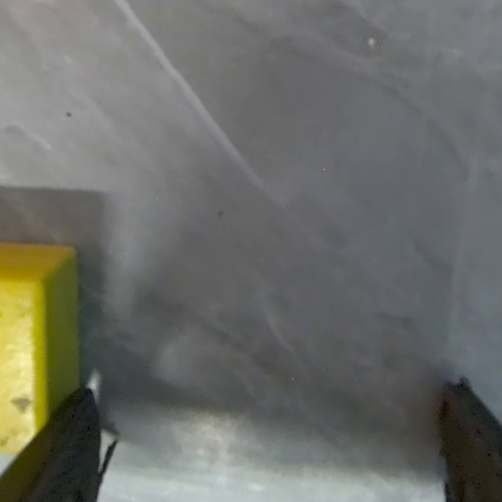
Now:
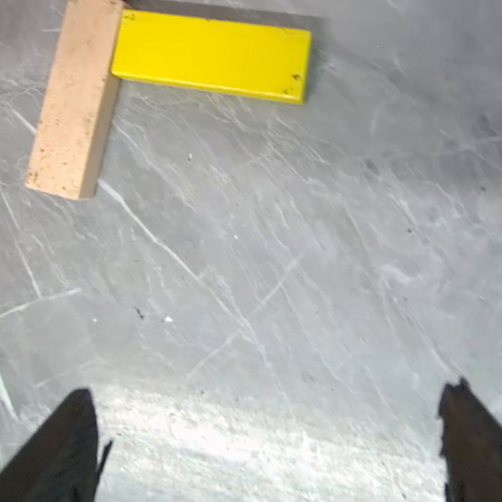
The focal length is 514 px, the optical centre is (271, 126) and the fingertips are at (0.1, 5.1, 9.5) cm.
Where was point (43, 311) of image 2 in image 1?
out of view
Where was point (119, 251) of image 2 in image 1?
out of view
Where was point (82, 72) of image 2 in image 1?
out of view
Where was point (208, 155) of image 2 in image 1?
out of view
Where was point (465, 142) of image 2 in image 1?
[421, 497]
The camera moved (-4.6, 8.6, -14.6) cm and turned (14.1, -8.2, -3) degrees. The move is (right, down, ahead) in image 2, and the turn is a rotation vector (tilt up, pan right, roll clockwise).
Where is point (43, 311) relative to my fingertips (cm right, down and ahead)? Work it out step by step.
Same point in image 1: out of view, so can't triangulate
Depth ≈ 24.9 cm
Right of the camera ≈ -11.0 cm
Down from the camera ≈ 8.3 cm
Offset = (right, down, depth) - fingertips = (-11.0, 8.3, 24.9) - (0.1, 5.1, 9.5) = (-11.1, 3.2, 15.4) cm
Between the fingers? no
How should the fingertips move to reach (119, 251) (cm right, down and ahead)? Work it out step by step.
Same point in image 1: out of view, so can't triangulate
Depth ≈ 24.5 cm
Right of the camera ≈ -7.2 cm
Down from the camera ≈ 5.6 cm
Offset = (right, down, depth) - fingertips = (-7.2, 5.6, 24.5) - (0.1, 5.1, 9.5) = (-7.3, 0.5, 15.0) cm
Between the fingers? no
